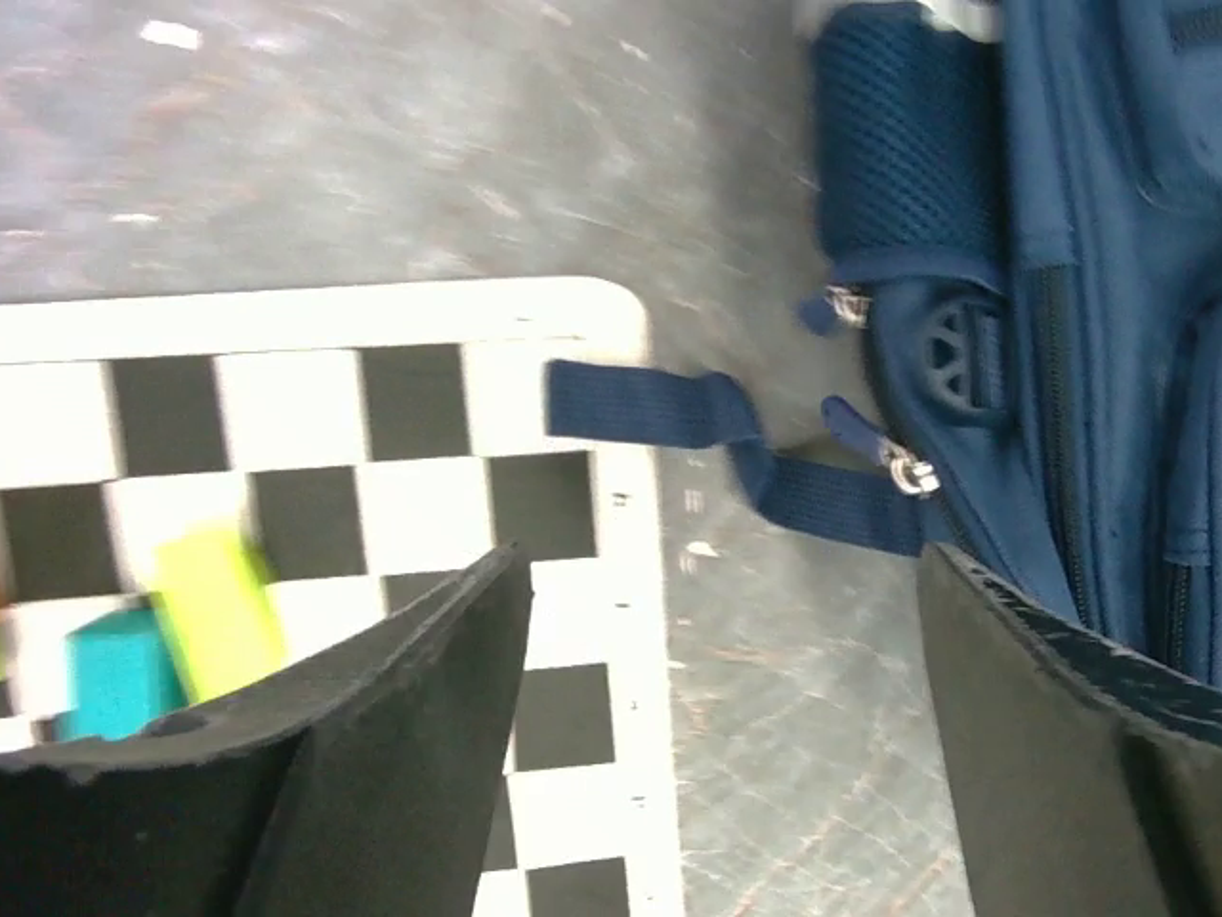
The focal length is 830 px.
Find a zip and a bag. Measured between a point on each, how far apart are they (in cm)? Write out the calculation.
Zip: at (1053, 277), depth: about 19.7 cm
Bag: at (1180, 262), depth: about 20.4 cm
Offset across the image: about 3.5 cm
Depth offset = 20.4 - 19.7 = 0.7 cm
Total distance = sqrt(offset across the image^2 + depth offset^2) = sqrt(3.5^2 + 0.7^2) = 3.6 cm
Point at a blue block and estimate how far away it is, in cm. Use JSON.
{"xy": [125, 677], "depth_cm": 23.8}
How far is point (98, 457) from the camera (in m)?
0.251
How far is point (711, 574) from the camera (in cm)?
28.7
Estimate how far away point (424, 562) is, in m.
0.271
